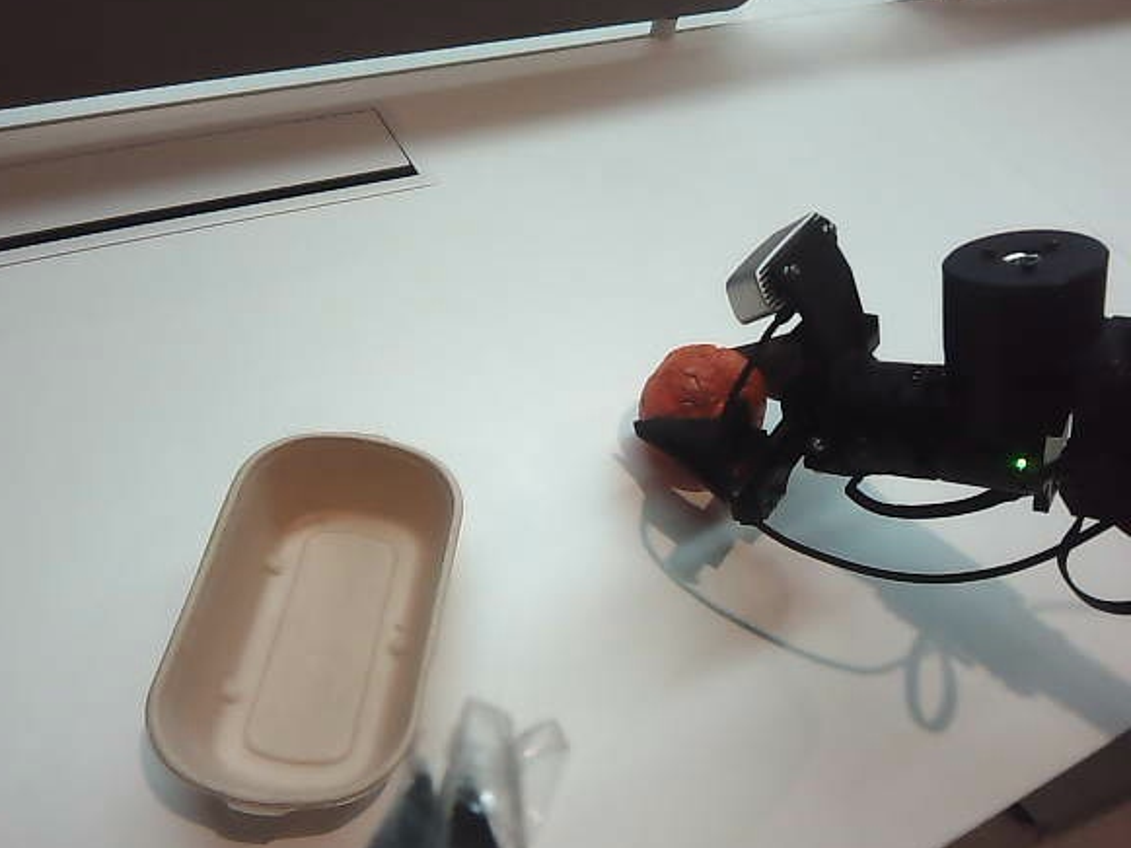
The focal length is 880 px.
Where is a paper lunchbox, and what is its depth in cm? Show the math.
Position in the image: (310, 629)
Opposite edges: (259, 833), (338, 434)
Size in the image = √((338 − 259)² + (833 − 434)²) = 407 px
Physical size ≈ 19.4 cm
Distance from the camera = focal length × physical size / size in the image = 880 × 19.4 / 407 = 41.9 cm
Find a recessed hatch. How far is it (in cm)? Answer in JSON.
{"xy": [160, 181], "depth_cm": 66.0}
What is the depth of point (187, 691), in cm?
39.2
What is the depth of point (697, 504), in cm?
53.0
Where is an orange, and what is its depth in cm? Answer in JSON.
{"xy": [693, 388], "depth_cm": 49.3}
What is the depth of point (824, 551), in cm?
51.8
